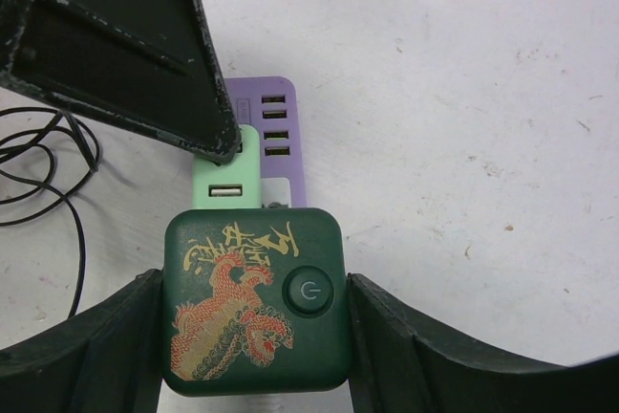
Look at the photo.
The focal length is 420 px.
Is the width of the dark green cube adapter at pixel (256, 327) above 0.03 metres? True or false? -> true
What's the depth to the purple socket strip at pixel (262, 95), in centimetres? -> The camera is 22.0 centimetres from the purple socket strip at pixel (262, 95).
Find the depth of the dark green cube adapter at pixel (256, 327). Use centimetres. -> That's 11.8 centimetres.
